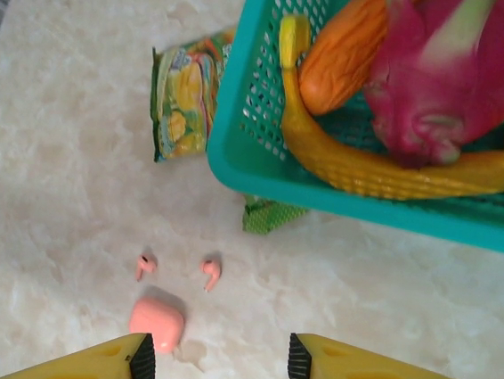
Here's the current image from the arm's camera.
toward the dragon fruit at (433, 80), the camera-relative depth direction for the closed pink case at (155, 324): closer
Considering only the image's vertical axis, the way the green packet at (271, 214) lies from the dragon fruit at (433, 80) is down.
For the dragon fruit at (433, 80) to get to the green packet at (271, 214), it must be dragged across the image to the left.
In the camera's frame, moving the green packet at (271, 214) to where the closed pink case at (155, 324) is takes 11.2 cm to the left, 11.0 cm down and 2.8 cm forward.
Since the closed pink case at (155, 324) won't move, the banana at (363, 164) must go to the left in the image to meet it.
